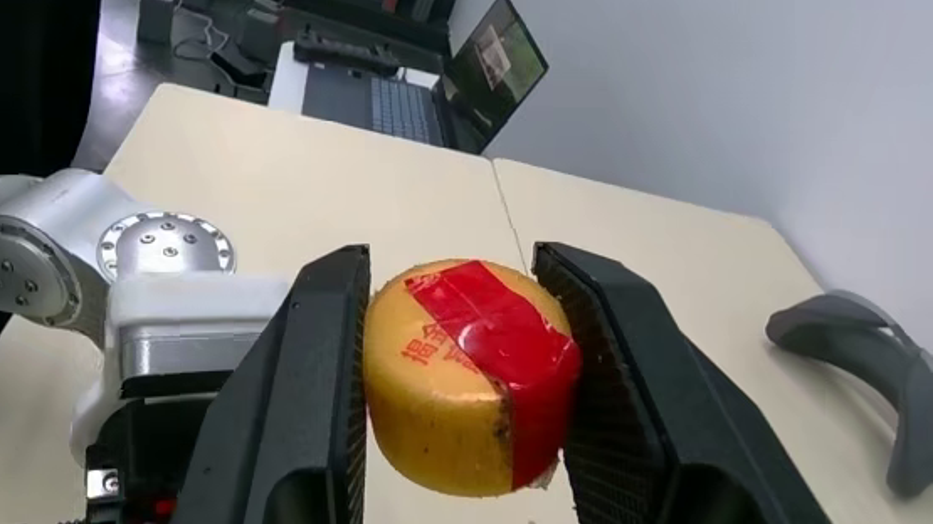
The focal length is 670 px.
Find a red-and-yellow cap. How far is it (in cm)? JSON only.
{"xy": [469, 377], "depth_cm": 7.3}
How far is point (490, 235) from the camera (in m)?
0.63
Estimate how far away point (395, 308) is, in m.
0.08
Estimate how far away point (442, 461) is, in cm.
7.4
